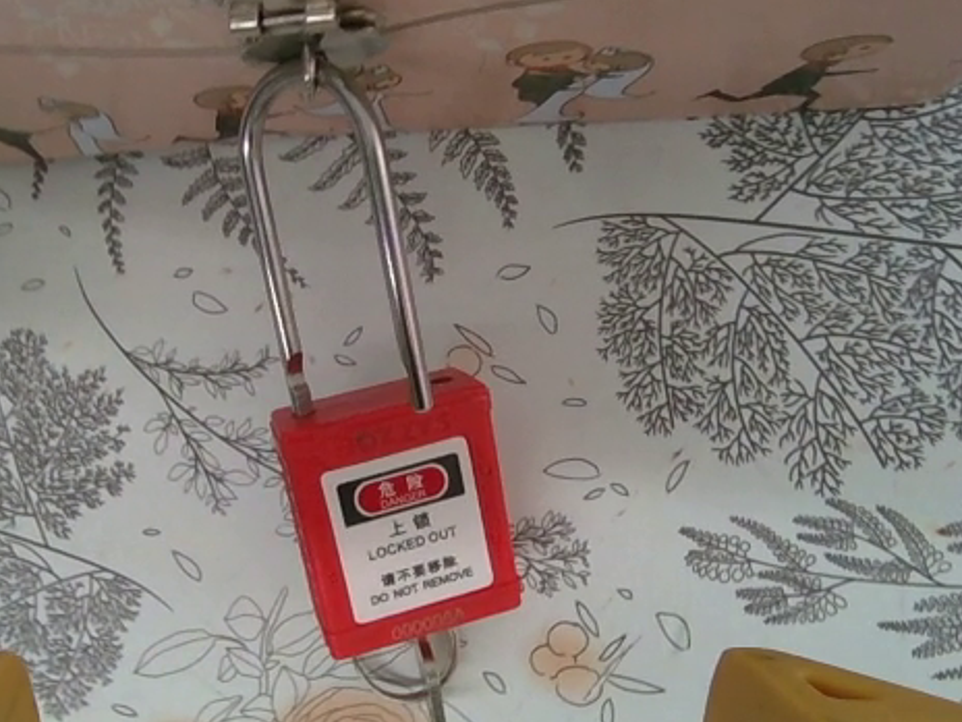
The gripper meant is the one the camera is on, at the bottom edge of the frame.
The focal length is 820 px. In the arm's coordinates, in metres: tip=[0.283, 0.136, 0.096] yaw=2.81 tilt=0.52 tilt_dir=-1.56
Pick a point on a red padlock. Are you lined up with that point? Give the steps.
Red padlock: at (397, 517)
Spot straight below the gripper: (430, 590)
Offset right in the image ≈ -0.005 m
Offset up in the image ≈ 0.014 m
Image right, in the arm's axes = (cos(yaw), sin(yaw)) = (cos(2.81), sin(2.81)) = (-0.946, 0.326)
Image up, in the arm's axes = (-sin(yaw), cos(yaw)) = (-0.326, -0.946)
Move = offset right × image right + offset up × image up = -0.005 × (-0.946, 0.326) + 0.014 × (-0.326, -0.946) = (0.000, -0.015) m
Goal = tip + move = (0.283, 0.136) + (0.000, -0.015) = (0.283, 0.121) m
Length of the move = √(0.000² + (-0.015)²) = 0.015 m
Lined up (within 0.02 m)? 0.015 < 0.02, so yes
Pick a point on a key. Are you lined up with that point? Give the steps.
Key: at (428, 689)
Spot straight below the gripper: (430, 590)
Offset right in the image ≈ -0.004 m
Offset up in the image ≈ -0.027 m
Image right, in the arm's axes = (cos(yaw), sin(yaw)) = (cos(2.81), sin(2.81)) = (-0.946, 0.326)
Image up, in the arm's axes = (-sin(yaw), cos(yaw)) = (-0.326, -0.946)
Move = offset right × image right + offset up × image up = -0.004 × (-0.946, 0.326) + (-0.027) × (-0.326, -0.946) = (0.013, 0.024) m
Goal = tip + move = (0.283, 0.136) + (0.013, 0.024) = (0.296, 0.160) m
Length of the move = √(0.013² + 0.024²) = 0.027 m
Lined up (within 0.02 m)? 0.027 ≥ 0.02, so no
